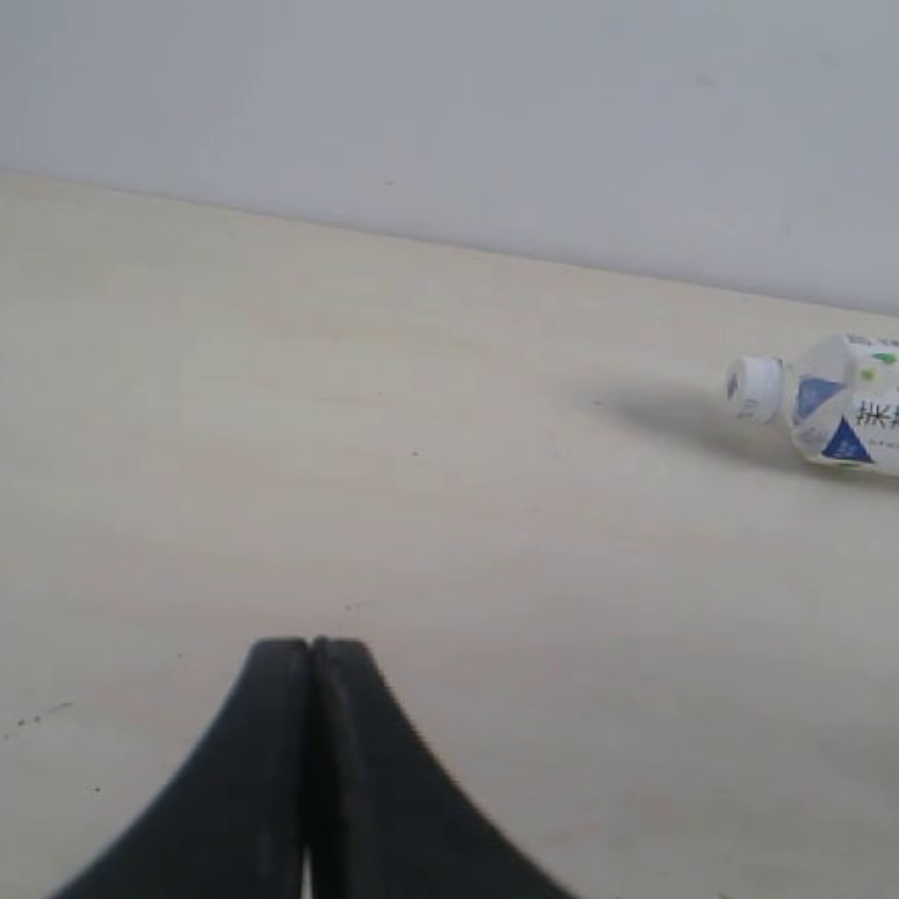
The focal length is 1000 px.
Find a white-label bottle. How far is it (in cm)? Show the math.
Pixel: (875, 409)
Endpoints: (840, 467), (857, 335)
Span in the image = √((857 - 840)² + (467 - 335)²) = 133 px
True span ≈ 6.1 cm
Depth = focal length × true span / span in the image = 1000 × 6.1 / 133 = 45.9 cm
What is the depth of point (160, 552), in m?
0.396
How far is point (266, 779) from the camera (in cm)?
8.4
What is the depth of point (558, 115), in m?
0.617
